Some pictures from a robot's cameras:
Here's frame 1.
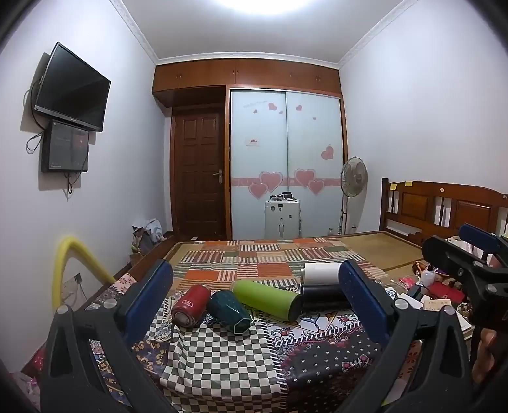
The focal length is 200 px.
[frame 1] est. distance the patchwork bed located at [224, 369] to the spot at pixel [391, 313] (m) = 0.30
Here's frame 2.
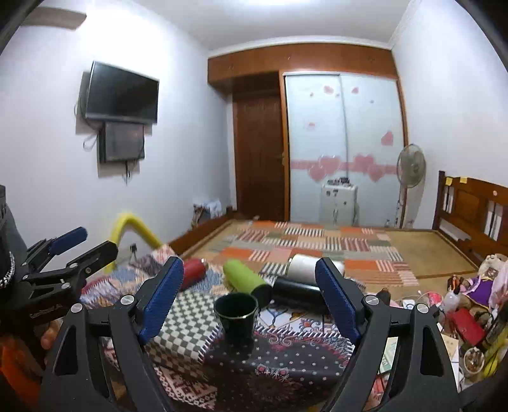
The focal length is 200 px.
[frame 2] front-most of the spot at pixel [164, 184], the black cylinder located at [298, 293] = black cylinder located at [298, 293]
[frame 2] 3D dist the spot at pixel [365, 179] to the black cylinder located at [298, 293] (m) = 2.08
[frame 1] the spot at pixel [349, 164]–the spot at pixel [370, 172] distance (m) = 0.29
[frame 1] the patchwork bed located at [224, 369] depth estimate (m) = 0.24
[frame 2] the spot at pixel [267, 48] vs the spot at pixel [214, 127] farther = spot at pixel [214, 127]
